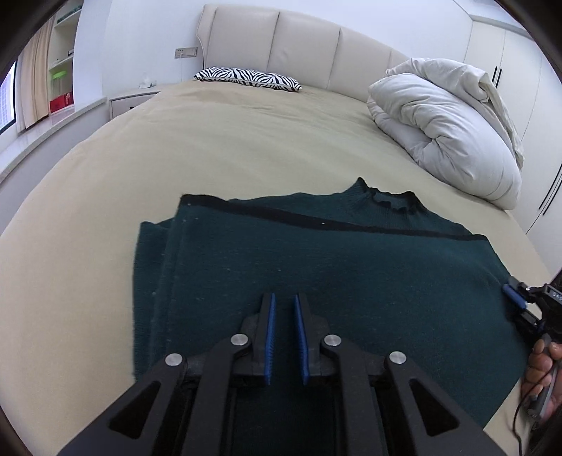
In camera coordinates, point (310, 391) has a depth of 8.3 cm.
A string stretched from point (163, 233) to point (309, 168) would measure 19.7 cm.
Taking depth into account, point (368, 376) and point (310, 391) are 4.0 cm apart.
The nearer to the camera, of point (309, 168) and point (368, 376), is point (368, 376).
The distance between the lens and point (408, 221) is 22.2 cm.
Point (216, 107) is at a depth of 41.4 cm.
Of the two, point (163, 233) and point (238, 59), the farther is point (238, 59).
